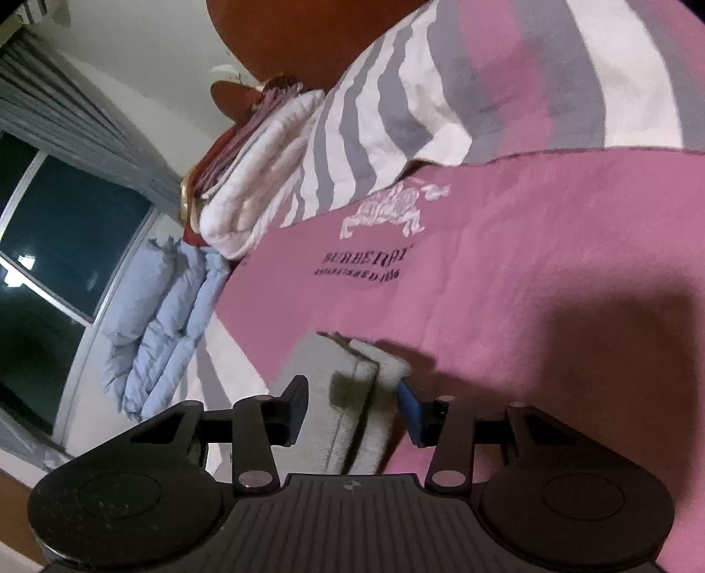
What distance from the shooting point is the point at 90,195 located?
4.257 ft

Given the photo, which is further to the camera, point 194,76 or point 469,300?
point 194,76

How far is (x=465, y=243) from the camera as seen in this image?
21.9cm

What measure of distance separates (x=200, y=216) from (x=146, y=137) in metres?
1.215

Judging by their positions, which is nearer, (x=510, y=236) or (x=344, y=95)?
(x=510, y=236)

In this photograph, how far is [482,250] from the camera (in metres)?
0.204

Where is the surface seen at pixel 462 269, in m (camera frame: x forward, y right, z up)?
(0.211, 0.074, 0.023)

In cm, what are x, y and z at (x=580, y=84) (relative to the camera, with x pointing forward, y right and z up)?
(14.5, 15.6, 15.1)

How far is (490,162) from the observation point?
0.806 feet

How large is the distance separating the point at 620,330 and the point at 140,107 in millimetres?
2123

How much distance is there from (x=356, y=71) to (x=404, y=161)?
227mm

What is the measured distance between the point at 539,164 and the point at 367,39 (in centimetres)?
61.6

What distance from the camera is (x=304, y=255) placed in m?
0.470

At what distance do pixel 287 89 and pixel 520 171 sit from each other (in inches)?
33.44

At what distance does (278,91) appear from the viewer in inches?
31.13

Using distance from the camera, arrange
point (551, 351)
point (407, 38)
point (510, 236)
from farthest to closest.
point (407, 38), point (510, 236), point (551, 351)

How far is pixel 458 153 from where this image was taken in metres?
0.285

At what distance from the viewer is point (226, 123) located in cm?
133.7

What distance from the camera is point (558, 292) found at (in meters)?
0.146

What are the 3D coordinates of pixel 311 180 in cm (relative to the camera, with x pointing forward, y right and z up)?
(53.6, -7.3, 21.6)

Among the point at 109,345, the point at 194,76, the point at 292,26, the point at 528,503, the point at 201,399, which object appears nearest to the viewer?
the point at 528,503

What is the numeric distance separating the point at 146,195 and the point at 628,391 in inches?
73.26
